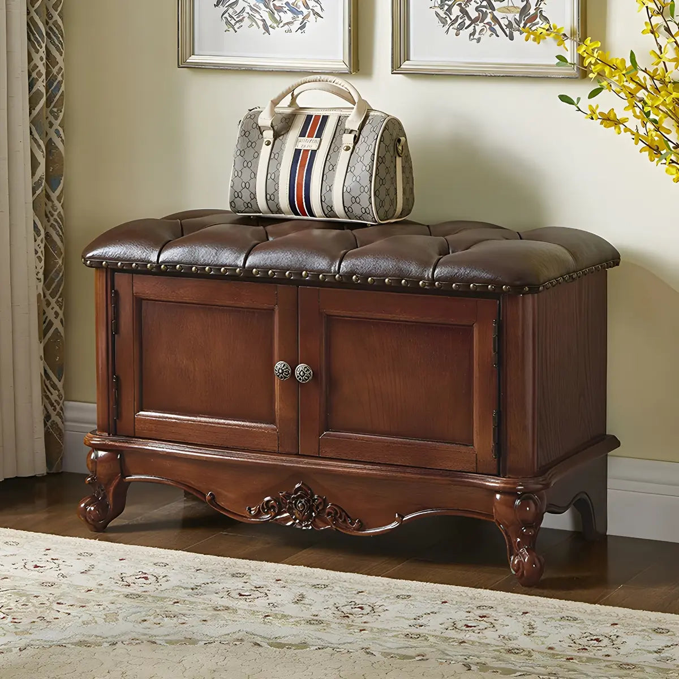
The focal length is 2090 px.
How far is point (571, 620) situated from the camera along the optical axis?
393cm

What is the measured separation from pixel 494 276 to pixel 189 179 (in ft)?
5.35

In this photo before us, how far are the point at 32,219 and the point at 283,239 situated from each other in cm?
127

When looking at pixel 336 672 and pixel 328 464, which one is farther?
pixel 328 464

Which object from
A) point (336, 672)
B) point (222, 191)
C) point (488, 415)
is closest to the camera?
point (336, 672)

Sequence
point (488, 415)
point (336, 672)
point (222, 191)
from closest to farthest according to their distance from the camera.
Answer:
point (336, 672)
point (488, 415)
point (222, 191)

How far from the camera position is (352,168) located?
4614 mm

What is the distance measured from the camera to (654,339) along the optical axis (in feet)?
15.7

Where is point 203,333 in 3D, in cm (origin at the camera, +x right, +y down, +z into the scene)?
(-30, -1, 461)

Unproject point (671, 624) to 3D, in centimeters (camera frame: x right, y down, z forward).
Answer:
(62, 53, 388)

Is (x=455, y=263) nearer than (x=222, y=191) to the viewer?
Yes

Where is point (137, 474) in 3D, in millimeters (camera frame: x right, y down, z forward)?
(-467, 312, 4825)

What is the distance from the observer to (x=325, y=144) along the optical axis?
4694 millimetres

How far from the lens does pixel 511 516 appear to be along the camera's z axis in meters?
4.21

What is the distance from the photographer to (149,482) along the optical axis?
540cm

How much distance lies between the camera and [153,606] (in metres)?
4.01

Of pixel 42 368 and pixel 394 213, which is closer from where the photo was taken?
pixel 394 213

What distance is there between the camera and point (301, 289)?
173 inches

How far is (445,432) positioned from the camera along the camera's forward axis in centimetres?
430

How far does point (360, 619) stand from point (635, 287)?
1.26m

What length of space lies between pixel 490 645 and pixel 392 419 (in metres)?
0.78

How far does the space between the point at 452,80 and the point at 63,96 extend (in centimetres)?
117

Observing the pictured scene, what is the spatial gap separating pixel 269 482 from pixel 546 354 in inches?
28.8
